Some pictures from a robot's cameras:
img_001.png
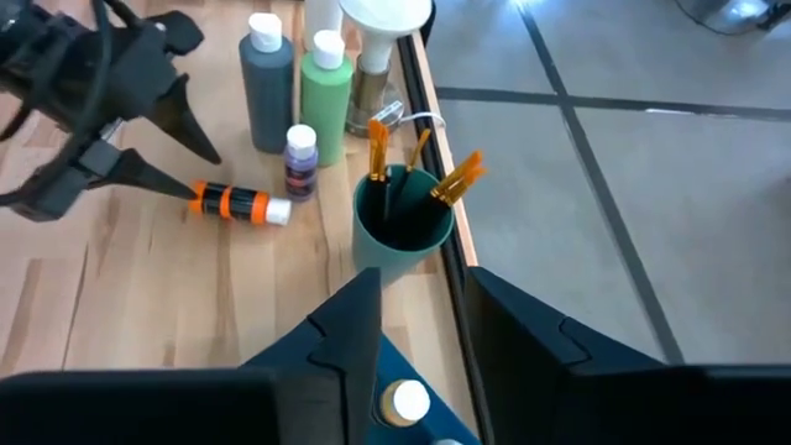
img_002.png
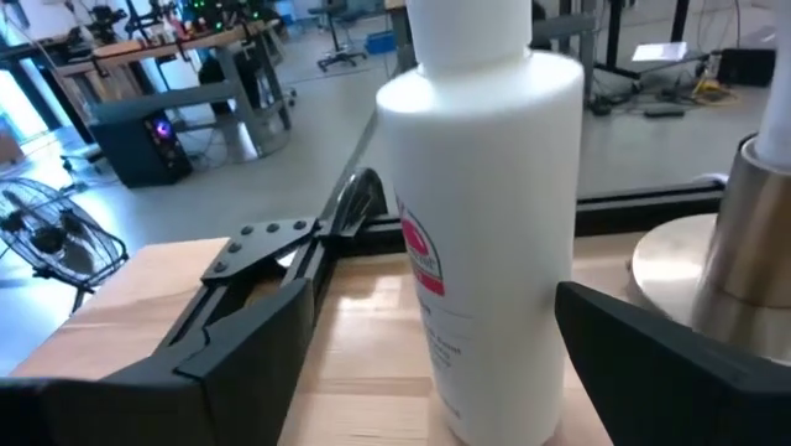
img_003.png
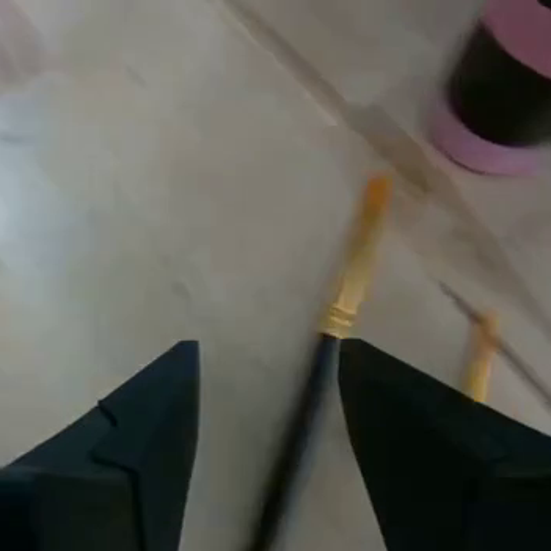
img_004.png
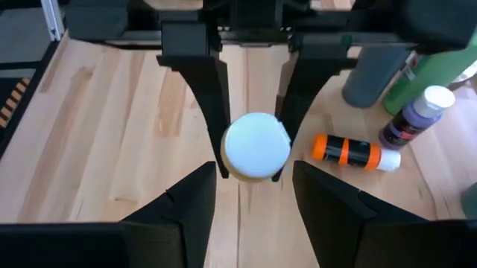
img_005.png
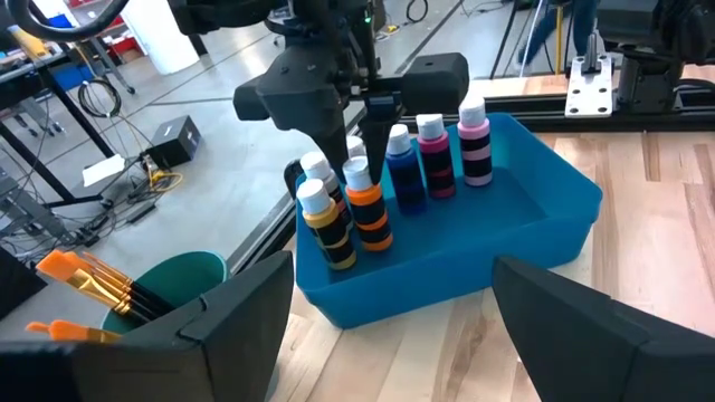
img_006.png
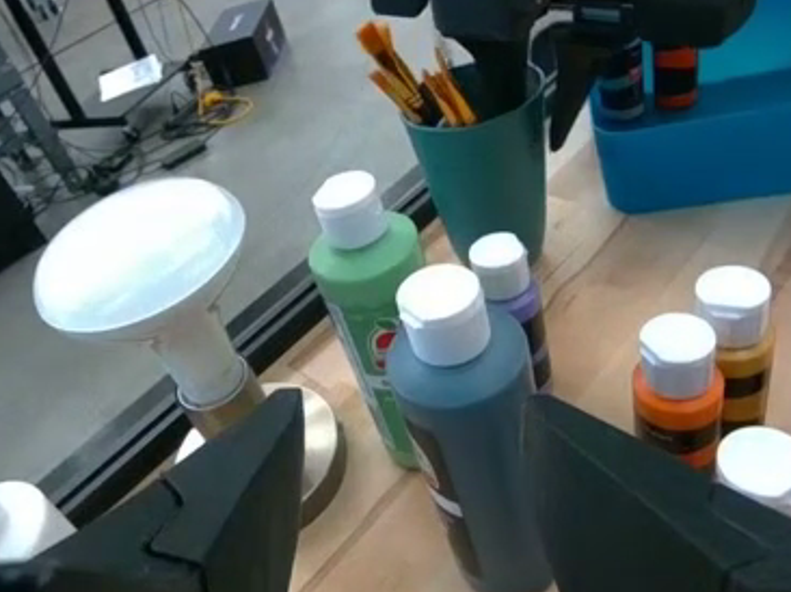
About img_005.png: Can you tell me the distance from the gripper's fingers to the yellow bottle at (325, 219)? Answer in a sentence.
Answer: Measured from the fingertips, the yellow bottle at (325, 219) is 23.3 centimeters away.
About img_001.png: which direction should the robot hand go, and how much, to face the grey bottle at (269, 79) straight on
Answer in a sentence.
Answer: You point straight at the grey bottle at (269, 79) after moving 12.9 centimeters left and 4.6 centimeters up.
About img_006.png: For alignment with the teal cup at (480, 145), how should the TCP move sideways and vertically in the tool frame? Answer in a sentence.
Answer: Lining the jaws up with the teal cup at (480, 145) requires a translation of 6.1 centimeters right and 0.2 centimeters up.
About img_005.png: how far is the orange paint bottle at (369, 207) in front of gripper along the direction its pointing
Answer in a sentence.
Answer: For the fingertips to be even with the orange paint bottle at (369, 207), the arm must advance 22.5 centimeters.
